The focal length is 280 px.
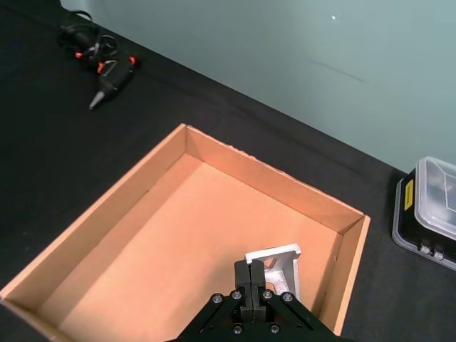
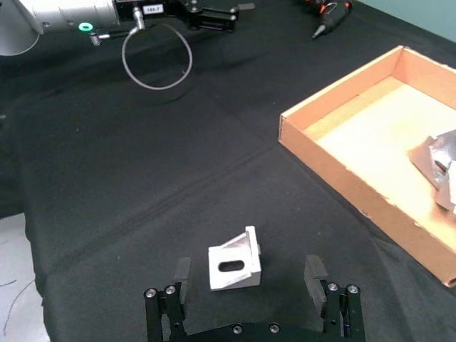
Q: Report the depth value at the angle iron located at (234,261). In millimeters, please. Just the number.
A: 237
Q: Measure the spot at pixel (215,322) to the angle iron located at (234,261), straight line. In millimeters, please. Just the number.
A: 48
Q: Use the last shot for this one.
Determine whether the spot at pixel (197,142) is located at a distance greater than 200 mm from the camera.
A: yes
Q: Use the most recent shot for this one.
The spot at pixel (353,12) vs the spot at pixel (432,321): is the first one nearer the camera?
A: no
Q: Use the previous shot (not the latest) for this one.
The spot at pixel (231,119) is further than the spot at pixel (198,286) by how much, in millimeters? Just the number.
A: 135
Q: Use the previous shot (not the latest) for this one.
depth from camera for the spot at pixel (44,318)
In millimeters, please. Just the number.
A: 199
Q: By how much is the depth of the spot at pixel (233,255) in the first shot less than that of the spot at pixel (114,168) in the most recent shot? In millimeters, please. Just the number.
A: 60
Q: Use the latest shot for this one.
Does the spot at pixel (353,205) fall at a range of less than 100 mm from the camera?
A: no
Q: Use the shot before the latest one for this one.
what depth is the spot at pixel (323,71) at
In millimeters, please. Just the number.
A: 592
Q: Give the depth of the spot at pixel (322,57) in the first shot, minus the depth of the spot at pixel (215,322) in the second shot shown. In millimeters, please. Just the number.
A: 362
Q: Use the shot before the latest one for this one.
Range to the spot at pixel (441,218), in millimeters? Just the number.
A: 243
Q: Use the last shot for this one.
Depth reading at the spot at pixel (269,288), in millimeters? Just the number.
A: 226
